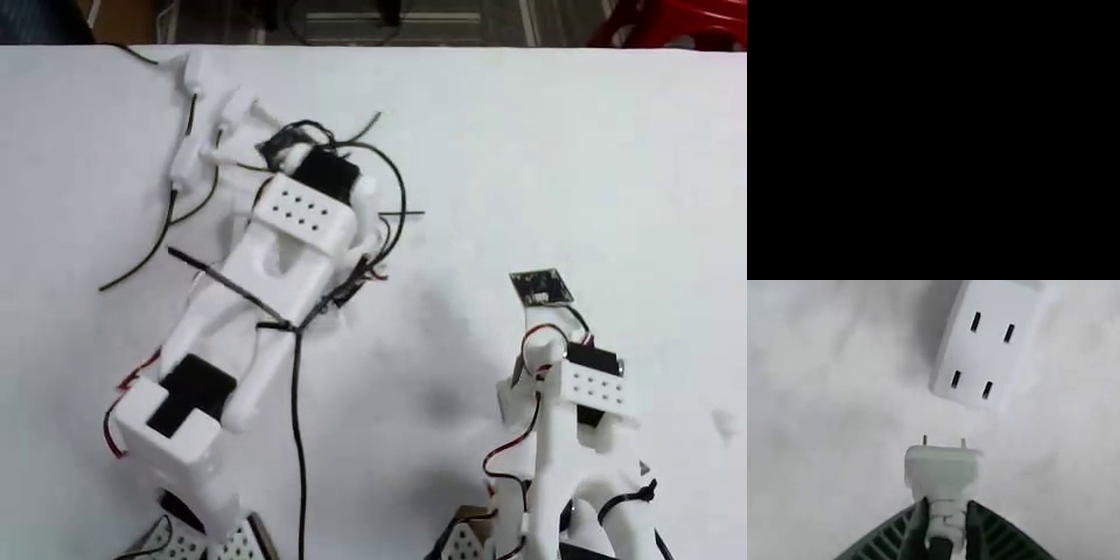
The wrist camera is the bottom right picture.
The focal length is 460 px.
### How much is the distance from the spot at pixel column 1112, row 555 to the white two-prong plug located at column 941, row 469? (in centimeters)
Close to 12.9 centimeters.

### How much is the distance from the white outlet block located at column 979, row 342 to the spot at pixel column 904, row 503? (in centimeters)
Close to 9.5 centimeters.

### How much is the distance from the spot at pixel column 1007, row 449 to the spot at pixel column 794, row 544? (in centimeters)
Close to 12.2 centimeters.

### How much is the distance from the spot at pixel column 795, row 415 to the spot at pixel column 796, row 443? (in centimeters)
Close to 1.4 centimeters.

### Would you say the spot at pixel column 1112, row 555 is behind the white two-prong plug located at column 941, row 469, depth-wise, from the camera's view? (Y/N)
Y

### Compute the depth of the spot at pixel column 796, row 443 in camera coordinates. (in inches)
I'd say 8.3 inches.

